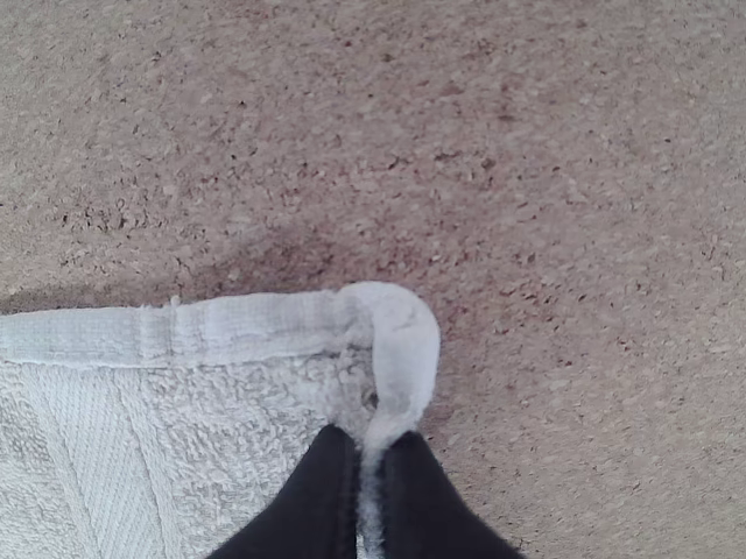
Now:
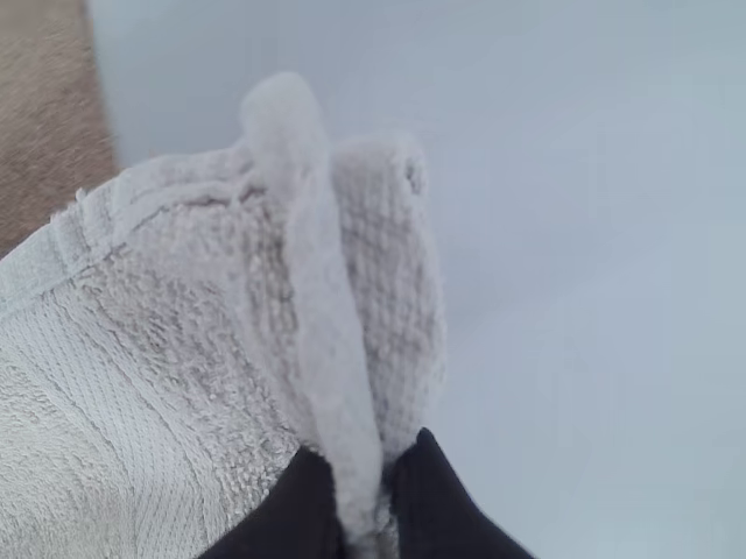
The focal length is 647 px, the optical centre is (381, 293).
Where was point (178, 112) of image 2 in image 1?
out of view
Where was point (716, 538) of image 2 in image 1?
out of view
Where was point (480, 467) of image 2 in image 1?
out of view
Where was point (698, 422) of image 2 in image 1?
out of view
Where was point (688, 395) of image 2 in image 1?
out of view
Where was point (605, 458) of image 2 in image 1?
out of view
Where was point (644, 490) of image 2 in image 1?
out of view
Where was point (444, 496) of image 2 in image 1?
on the gripper
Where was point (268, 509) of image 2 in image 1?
on the gripper
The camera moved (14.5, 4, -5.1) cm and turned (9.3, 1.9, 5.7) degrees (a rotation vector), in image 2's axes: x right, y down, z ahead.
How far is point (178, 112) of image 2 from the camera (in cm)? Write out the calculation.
In image 1: out of view, so can't triangulate
Depth by eye ≈ 14.2 cm
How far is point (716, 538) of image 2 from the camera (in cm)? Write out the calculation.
In image 1: out of view, so can't triangulate
Depth by eye ≈ 15.0 cm
